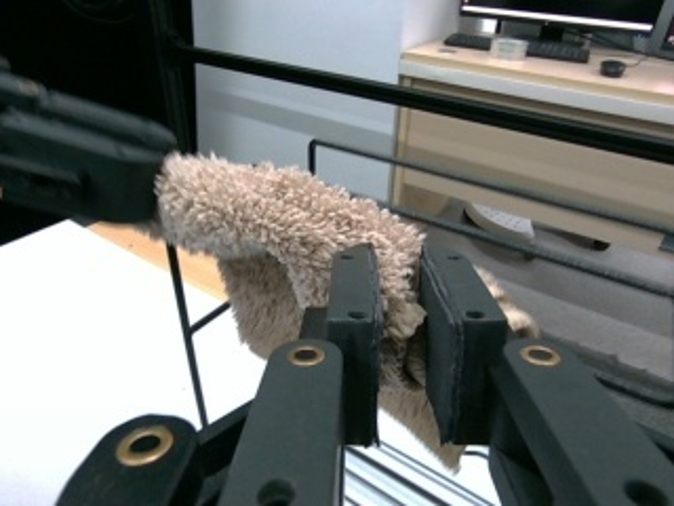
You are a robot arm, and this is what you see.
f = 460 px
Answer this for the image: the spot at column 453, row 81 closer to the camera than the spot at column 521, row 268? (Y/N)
Y
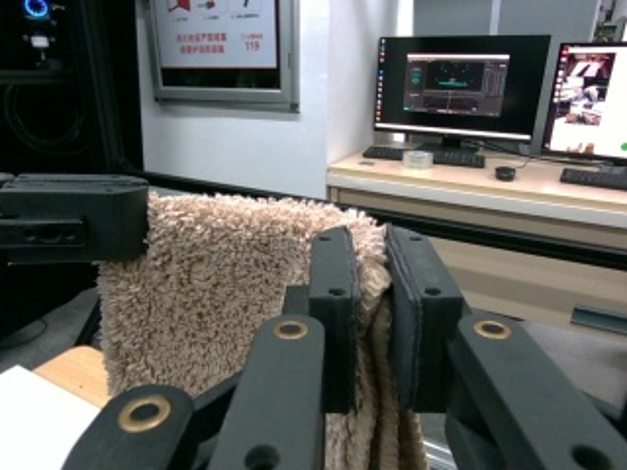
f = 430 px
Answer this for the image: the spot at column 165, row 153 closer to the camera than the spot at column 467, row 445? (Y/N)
N
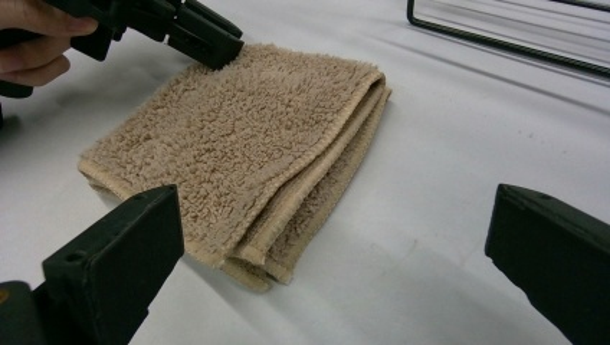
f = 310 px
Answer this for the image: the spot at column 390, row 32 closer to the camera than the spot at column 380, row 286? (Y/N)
N
